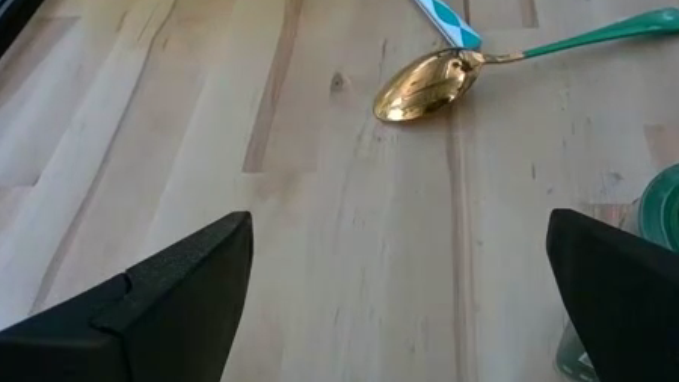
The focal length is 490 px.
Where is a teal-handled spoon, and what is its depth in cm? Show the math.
Position in the image: (429, 85)
Endpoints: (375, 101), (668, 7)
Span in pixels = √((668 - 375)² + (101 - 7)²) = 308 px
Physical span ≈ 18.6 cm
Distance from the camera = focal length · physical span / span in pixels = 490 · 18.6 / 308 = 29.6 cm
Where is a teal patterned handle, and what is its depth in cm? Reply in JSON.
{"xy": [459, 33], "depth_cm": 30.3}
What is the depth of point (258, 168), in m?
0.278
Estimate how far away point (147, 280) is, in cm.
7.2
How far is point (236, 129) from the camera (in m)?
0.299
